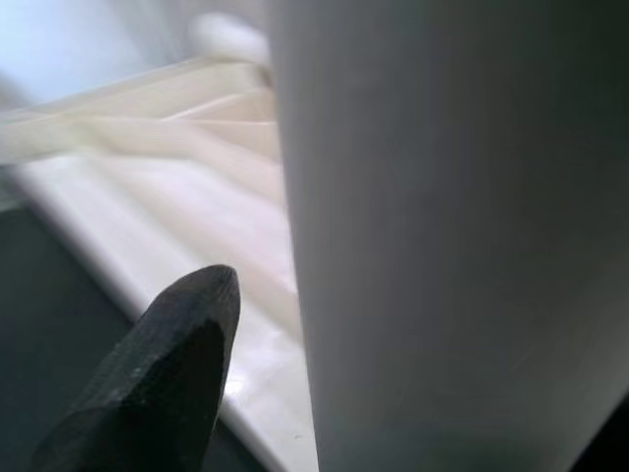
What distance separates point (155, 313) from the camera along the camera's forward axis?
70 mm

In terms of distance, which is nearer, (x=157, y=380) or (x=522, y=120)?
(x=522, y=120)

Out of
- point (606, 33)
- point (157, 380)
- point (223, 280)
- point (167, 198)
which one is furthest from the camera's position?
point (167, 198)

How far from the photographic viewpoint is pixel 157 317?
0.223 ft

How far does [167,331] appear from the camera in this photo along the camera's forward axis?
0.211 feet

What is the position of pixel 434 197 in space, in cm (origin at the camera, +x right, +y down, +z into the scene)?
(1.1, -0.4, 3.7)

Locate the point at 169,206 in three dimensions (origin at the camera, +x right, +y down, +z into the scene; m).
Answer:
(-0.095, -0.019, 0.265)

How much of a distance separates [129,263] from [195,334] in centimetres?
16.7

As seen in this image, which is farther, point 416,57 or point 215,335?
point 215,335

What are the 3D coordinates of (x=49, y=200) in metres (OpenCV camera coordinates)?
(-0.179, -0.024, 0.273)

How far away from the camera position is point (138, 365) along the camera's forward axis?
0.193ft

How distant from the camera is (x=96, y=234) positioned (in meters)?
0.238

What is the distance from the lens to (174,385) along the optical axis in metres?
0.062

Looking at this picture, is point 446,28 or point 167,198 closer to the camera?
point 446,28

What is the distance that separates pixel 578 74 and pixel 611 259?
17 mm

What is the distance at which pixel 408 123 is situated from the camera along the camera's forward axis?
37 mm

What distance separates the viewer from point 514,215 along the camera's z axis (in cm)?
3.5

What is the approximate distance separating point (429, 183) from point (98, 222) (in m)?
0.258

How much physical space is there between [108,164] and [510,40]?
337 mm

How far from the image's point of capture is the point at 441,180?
3.6 cm

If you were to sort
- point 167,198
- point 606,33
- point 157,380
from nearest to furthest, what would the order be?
point 606,33 → point 157,380 → point 167,198
